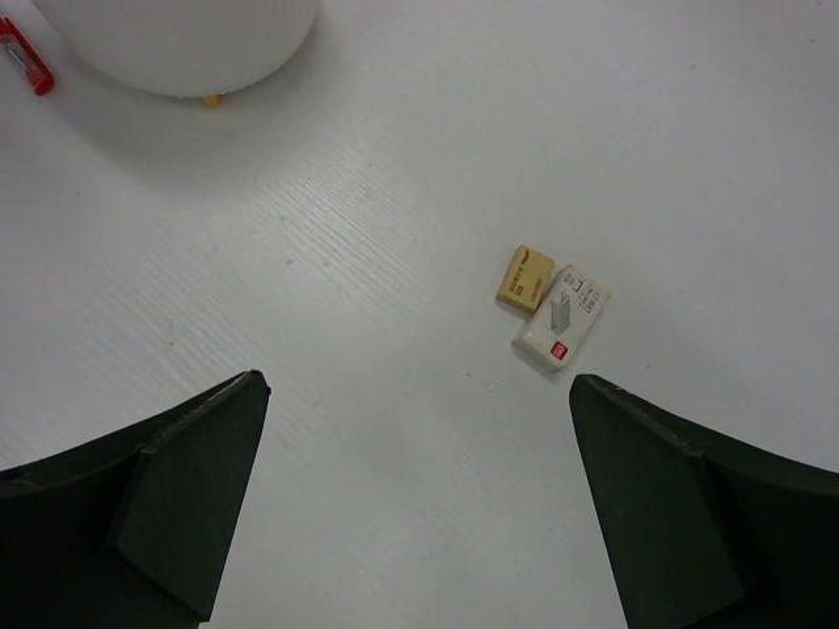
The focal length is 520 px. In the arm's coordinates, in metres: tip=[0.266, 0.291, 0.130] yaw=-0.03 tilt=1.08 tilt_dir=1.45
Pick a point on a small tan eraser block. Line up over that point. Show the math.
Small tan eraser block: pixel (528, 274)
Where the gripper would land: (379, 403)
Offset right in the image ≈ 0.081 m
Offset up in the image ≈ 0.070 m
Image right, in the arm's axes = (cos(yaw), sin(yaw)) = (cos(-0.03), sin(-0.03)) = (1.000, -0.030)
Image up, in the arm's axes = (-sin(yaw), cos(yaw)) = (0.030, 1.000)
Move = offset right · image right + offset up · image up = 0.081 · (1.000, -0.030) + 0.070 · (0.030, 1.000) = (0.083, 0.068) m
New position = tip + move = (0.266, 0.291) + (0.083, 0.068) = (0.349, 0.359) m
Length of the move = √(0.083² + 0.068²) = 0.107 m
Lined up before the move (within 0.02 m)? 0.107 ≥ 0.02, so no
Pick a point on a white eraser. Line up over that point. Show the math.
White eraser: pixel (566, 315)
Where the gripper would land: (379, 403)
Offset right in the image ≈ 0.101 m
Offset up in the image ≈ 0.047 m
Image right, in the arm's axes = (cos(yaw), sin(yaw)) = (cos(-0.03), sin(-0.03)) = (1.000, -0.030)
Image up, in the arm's axes = (-sin(yaw), cos(yaw)) = (0.030, 1.000)
Move = offset right · image right + offset up · image up = 0.101 · (1.000, -0.030) + 0.047 · (0.030, 1.000) = (0.102, 0.044) m
New position = tip + move = (0.266, 0.291) + (0.102, 0.044) = (0.368, 0.335) m
Length of the move = √(0.102² + 0.044²) = 0.111 m
Lined up before the move (within 0.02 m)? 0.111 ≥ 0.02, so no
